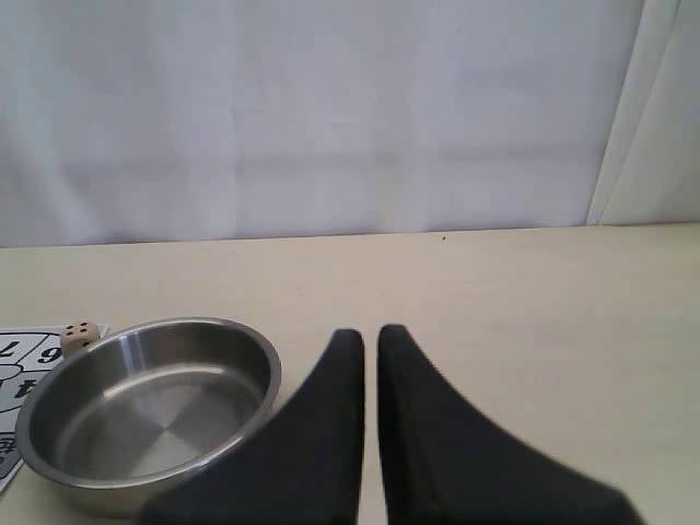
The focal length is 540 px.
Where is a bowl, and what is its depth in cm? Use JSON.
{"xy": [161, 398], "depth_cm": 44.3}
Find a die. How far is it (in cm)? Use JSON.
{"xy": [79, 334], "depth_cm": 48.4}
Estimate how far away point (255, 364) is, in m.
0.443
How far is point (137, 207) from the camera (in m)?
0.715
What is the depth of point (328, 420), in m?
0.077
